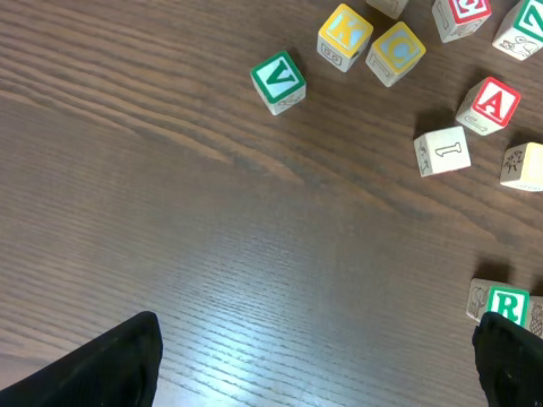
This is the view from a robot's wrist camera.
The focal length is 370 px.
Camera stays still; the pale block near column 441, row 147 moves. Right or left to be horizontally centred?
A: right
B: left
B

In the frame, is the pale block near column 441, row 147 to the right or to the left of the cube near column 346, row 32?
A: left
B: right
B

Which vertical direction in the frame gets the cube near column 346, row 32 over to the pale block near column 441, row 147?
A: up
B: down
B

